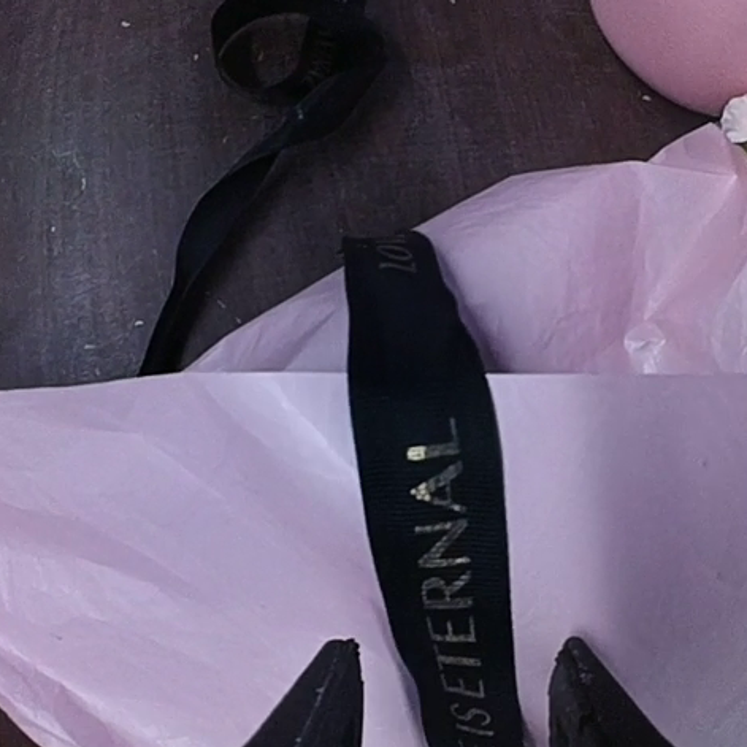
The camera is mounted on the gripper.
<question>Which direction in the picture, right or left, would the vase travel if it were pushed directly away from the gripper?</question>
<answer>right</answer>
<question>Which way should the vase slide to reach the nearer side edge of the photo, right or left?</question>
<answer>right</answer>
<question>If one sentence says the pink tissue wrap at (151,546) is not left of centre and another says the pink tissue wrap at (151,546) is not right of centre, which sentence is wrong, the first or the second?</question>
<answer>the first</answer>
